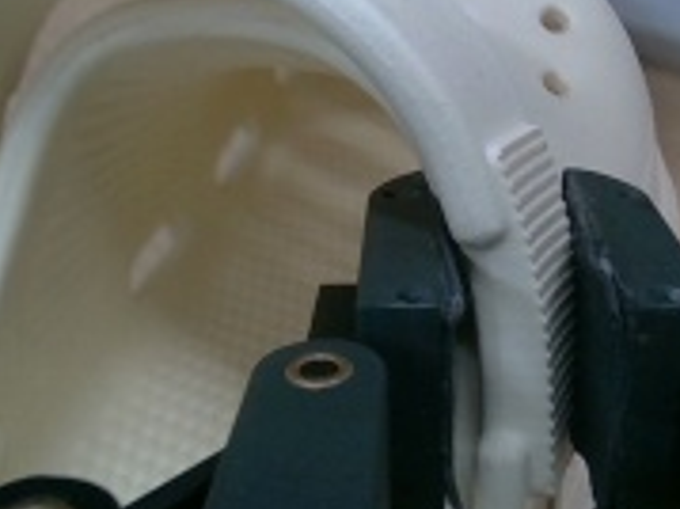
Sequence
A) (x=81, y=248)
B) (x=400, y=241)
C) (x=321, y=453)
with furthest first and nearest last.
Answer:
(x=81, y=248), (x=400, y=241), (x=321, y=453)

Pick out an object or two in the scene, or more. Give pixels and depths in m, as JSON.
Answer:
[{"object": "strap", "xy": [526, 214], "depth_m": 0.086}]

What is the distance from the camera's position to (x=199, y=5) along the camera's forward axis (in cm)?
11.7

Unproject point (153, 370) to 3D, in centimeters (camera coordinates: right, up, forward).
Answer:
(-4.0, -2.5, 19.0)

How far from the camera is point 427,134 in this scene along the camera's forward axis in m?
0.09

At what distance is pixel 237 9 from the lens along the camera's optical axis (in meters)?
0.12

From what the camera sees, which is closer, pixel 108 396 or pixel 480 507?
pixel 480 507

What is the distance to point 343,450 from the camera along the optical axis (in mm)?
63

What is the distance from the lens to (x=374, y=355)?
0.241 feet

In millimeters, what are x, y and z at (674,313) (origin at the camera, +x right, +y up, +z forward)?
(31, -5, 73)

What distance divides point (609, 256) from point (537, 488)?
27 mm

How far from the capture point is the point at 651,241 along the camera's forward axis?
8.5 centimetres

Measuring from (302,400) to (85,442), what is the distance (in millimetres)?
126

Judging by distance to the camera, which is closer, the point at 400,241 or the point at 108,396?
the point at 400,241

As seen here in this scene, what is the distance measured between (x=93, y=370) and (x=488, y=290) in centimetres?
11.9

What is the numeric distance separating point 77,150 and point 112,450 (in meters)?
0.07

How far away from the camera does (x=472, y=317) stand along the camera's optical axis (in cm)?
8.9

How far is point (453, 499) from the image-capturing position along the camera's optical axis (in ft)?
0.30
